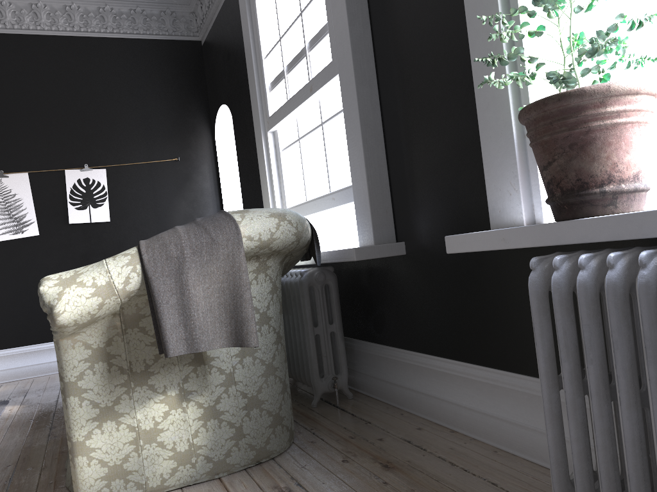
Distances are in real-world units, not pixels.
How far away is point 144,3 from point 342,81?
4.20 meters

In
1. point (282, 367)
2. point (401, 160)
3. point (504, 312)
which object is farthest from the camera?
point (401, 160)

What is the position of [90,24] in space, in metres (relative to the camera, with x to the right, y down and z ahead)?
(-2.55, -2.49, 6.08)

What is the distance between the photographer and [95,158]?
6101 mm

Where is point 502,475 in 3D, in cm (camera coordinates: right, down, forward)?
(65, 81, 212)

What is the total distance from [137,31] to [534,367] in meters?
5.81

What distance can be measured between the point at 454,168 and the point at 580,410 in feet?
4.18

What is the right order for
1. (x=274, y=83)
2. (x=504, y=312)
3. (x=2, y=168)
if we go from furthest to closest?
(x=2, y=168) → (x=274, y=83) → (x=504, y=312)

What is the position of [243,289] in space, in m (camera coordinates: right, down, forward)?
(-0.34, 0.13, 2.26)

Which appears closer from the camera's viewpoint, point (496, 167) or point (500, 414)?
point (496, 167)

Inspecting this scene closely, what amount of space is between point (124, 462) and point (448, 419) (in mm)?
1452

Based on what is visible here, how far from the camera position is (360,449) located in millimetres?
2570

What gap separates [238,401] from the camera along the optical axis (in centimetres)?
248

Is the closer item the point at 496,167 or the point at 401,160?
the point at 496,167

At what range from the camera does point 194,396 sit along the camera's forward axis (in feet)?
7.83

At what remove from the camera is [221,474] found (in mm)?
2430

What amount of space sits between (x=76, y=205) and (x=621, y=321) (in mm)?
5752

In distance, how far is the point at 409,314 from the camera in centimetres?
302

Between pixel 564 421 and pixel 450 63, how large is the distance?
153 cm

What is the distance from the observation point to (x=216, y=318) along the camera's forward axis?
224 cm

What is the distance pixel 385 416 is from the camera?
9.89ft

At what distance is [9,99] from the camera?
5800 mm

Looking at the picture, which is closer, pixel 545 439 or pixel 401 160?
pixel 545 439
